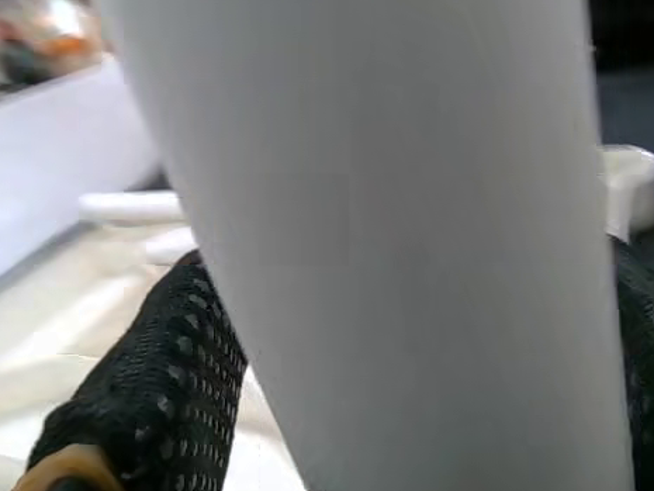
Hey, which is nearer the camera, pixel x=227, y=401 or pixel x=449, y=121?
Pixel x=449, y=121

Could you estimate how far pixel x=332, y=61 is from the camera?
0.044 meters

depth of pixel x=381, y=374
0.052 meters

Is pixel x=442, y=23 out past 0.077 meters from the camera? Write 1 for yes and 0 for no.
0

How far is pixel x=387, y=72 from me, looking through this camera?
0.044 meters

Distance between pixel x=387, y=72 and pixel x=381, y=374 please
0.027 meters

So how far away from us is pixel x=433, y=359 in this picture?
0.051 meters

